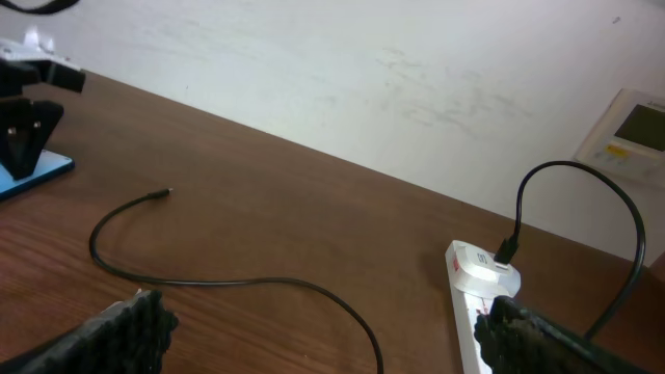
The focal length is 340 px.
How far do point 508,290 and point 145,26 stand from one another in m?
0.696

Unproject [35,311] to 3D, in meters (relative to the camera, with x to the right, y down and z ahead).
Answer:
(-0.213, 0.091, 0.243)

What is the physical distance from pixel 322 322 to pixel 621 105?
0.553m

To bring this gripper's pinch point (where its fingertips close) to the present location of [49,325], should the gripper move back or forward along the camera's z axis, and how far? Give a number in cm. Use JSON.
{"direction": "forward", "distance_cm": 14.1}

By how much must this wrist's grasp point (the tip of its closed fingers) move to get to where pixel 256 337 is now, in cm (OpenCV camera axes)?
(-6.0, 8.9, 17.9)

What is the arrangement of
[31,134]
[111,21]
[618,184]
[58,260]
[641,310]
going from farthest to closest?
[111,21]
[618,184]
[641,310]
[31,134]
[58,260]

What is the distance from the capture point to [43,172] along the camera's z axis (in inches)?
14.12

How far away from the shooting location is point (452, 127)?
581 millimetres

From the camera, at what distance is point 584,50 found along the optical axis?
49.5 cm

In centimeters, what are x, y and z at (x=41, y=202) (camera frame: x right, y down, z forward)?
(-28.8, 1.6, 33.3)

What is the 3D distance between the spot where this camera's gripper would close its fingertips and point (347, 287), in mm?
267

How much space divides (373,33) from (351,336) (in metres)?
0.451

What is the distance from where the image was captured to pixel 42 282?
26.2 centimetres

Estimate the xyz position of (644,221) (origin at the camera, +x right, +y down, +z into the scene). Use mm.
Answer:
(549, 63, 582)

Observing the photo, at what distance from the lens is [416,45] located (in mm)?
536

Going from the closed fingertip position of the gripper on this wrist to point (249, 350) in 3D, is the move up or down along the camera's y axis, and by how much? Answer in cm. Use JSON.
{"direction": "down", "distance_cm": 9.4}

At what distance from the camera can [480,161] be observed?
0.597m

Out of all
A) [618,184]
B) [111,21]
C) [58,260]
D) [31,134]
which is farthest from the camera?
[111,21]

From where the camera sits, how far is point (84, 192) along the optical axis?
1.189ft

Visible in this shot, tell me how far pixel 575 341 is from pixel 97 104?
0.668 m

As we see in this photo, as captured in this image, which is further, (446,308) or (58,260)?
(446,308)

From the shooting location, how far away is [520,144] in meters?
0.572

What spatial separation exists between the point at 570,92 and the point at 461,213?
251 mm

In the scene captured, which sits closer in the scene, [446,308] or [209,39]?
[446,308]

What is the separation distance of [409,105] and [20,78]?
0.500 m

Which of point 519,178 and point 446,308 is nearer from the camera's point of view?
point 446,308

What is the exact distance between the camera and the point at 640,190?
560 millimetres
